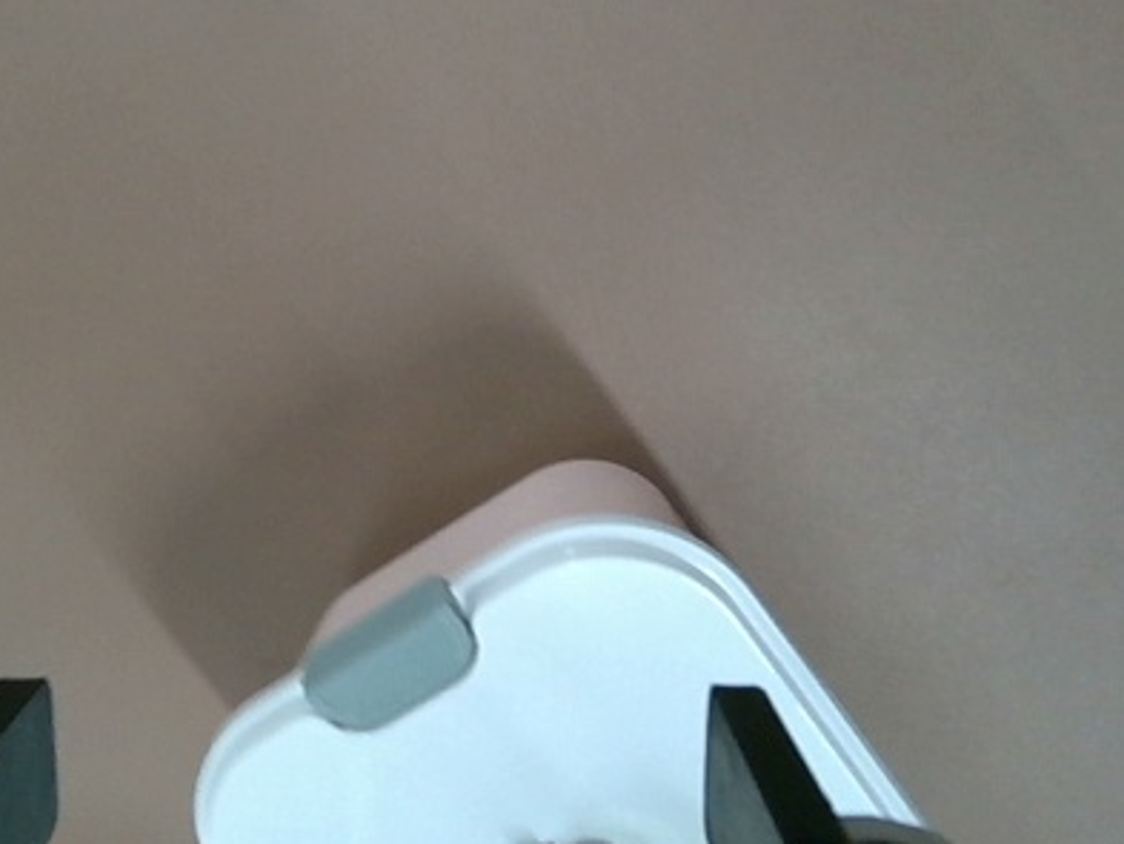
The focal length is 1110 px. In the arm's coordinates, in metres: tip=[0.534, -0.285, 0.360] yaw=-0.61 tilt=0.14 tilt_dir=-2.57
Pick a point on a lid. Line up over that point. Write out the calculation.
Lid: pixel (493, 833)
Going straight down, the gripper lands at: (470, 286)
Gap right in the picture ≈ 0.012 m
Gap up in the picture ≈ -0.176 m
Picture right, in the arm's axes = (cos(yaw), sin(yaw)) = (cos(-0.61), sin(-0.61)) = (0.820, -0.573)
Picture up, in the arm's axes = (-sin(yaw), cos(yaw)) = (0.573, 0.820)
Move = gap right · picture right + gap up · picture up = 0.012 · (0.820, -0.573) + (-0.176) · (0.573, 0.820) = (-0.091, -0.151) m
Goal = tip + move = (0.534, -0.285) + (-0.091, -0.151) = (0.443, -0.436) m
Length of the move = √((-0.091)² + (-0.151)²) = 0.176 m
Lined up before moving (within 0.02 m)? 0.176 ≥ 0.02, so no
